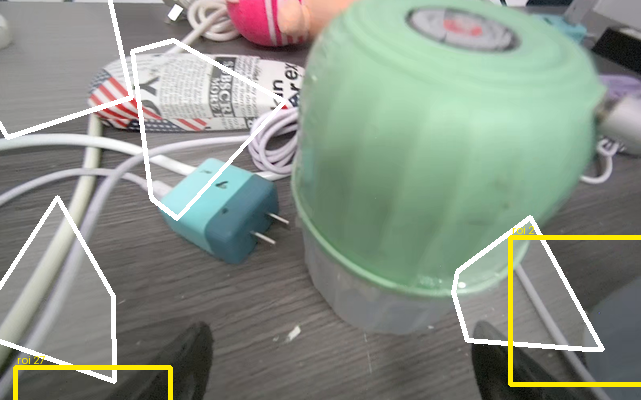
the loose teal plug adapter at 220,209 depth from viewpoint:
12.7 centimeters
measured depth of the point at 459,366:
11.6 centimeters
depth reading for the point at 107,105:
18.4 centimeters
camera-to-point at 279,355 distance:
11.6 centimeters
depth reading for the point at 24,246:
14.0 centimeters
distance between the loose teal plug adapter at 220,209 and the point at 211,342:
5.1 centimeters
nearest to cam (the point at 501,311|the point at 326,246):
the point at 326,246
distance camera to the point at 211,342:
10.4 centimeters
